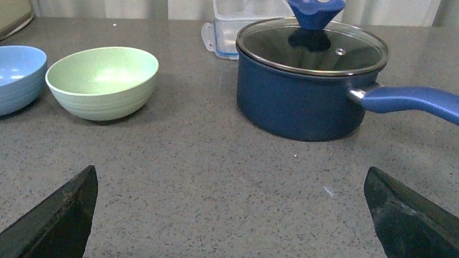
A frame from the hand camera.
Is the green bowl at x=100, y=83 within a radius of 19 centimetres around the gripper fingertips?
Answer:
No
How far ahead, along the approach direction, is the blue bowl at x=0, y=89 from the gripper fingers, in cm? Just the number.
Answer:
24.1
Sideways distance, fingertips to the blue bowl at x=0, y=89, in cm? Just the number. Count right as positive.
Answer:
-22.9
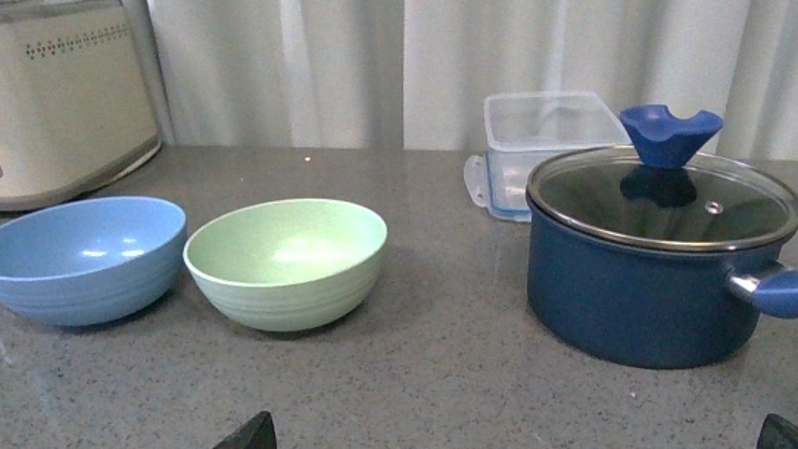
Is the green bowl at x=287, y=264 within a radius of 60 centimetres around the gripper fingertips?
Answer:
Yes
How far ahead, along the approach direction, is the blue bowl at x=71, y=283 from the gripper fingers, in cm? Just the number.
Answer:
23.2
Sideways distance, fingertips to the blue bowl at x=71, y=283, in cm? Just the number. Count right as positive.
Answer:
-24.2
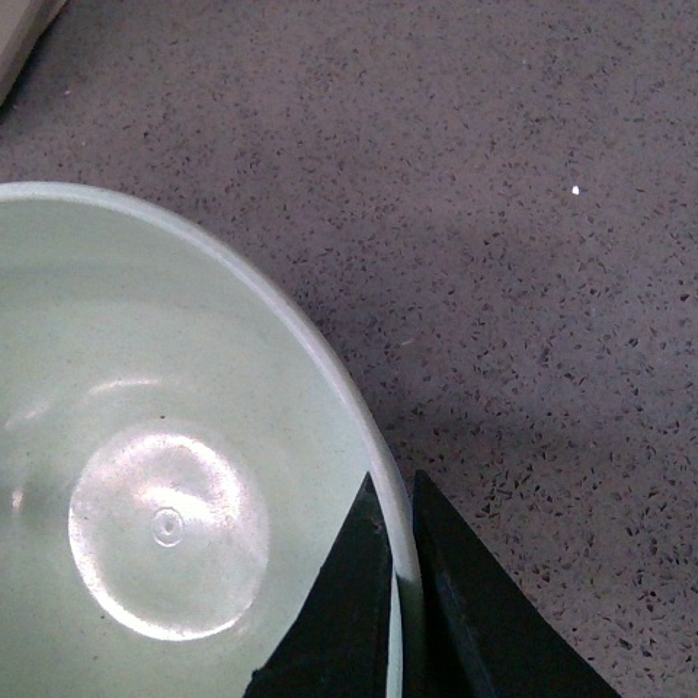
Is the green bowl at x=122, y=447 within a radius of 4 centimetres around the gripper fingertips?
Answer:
No
